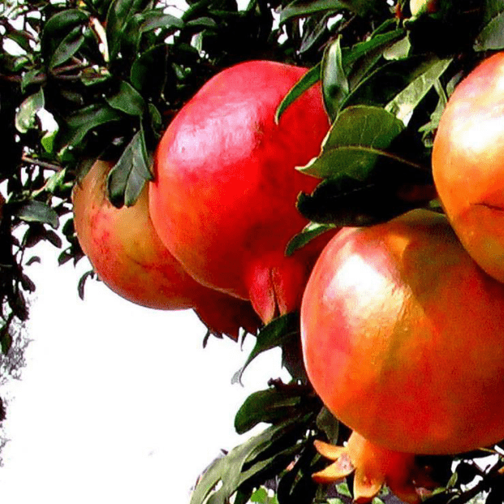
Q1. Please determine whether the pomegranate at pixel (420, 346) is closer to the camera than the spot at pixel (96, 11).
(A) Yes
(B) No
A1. A

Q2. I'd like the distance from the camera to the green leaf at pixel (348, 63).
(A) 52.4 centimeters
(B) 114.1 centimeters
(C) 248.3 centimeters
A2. A

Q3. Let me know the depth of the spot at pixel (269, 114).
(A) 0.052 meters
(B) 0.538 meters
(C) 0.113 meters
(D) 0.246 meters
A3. B

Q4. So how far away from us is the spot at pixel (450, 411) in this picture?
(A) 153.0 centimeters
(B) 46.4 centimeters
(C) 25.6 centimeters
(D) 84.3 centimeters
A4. B

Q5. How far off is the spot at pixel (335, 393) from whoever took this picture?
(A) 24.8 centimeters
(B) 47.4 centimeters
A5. B

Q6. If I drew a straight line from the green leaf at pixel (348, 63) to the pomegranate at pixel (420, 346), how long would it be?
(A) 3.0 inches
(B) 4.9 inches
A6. B

